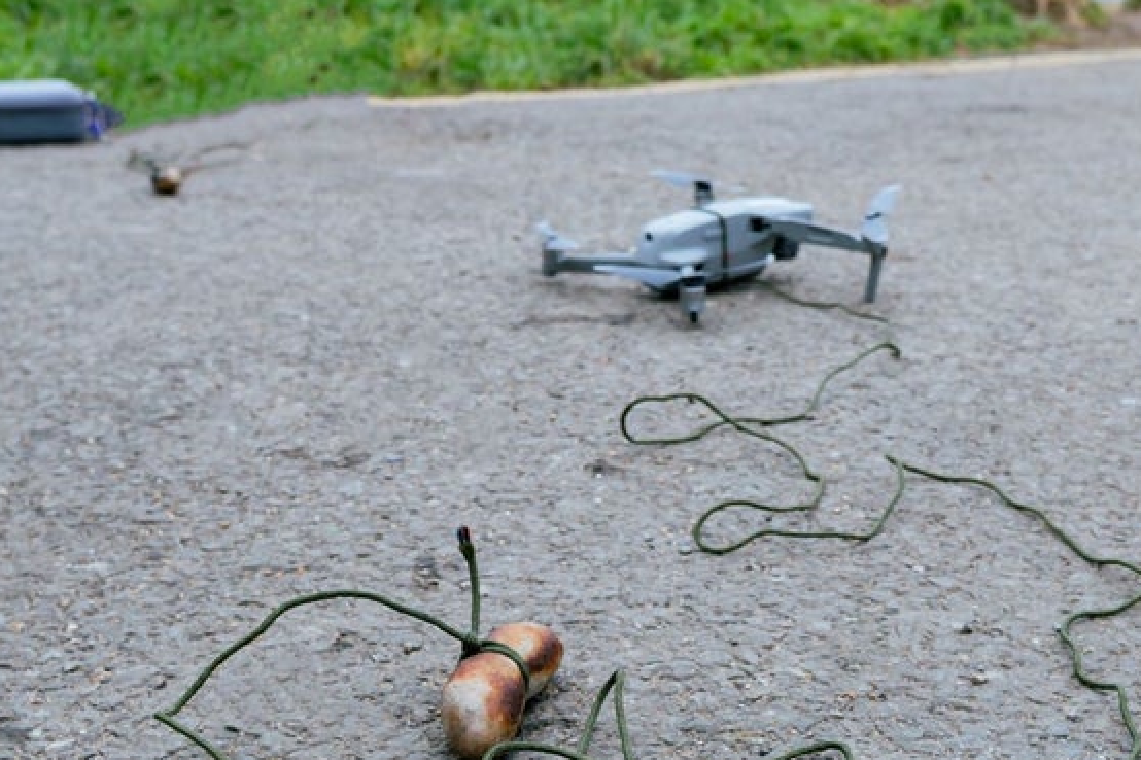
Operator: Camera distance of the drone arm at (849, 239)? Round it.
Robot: 73 in
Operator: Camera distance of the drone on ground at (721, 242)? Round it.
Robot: 73 in
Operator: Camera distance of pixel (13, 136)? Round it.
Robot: 96 in
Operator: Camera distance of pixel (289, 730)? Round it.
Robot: 52 in
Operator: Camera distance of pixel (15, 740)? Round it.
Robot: 51 in
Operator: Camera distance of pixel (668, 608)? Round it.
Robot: 56 in
